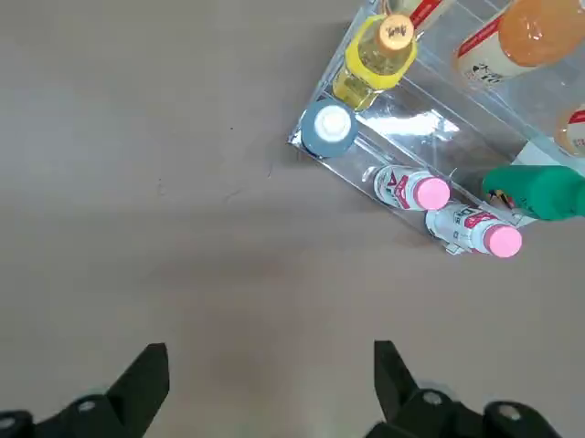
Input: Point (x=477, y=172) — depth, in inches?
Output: Point (x=477, y=172) sits 21.4 in from the camera.
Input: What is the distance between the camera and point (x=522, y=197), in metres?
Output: Point (x=522, y=197) sits 0.423 m from the camera.
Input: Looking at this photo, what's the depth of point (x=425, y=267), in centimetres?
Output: From where the picture was taken, point (x=425, y=267) is about 63.9 cm away.
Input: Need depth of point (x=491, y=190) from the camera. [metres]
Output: The distance between the lens and point (x=491, y=190) is 0.496 m.
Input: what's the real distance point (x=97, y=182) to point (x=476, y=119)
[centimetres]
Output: Point (x=97, y=182) and point (x=476, y=119) are 63.6 cm apart.
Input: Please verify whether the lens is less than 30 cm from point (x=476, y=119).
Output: nope
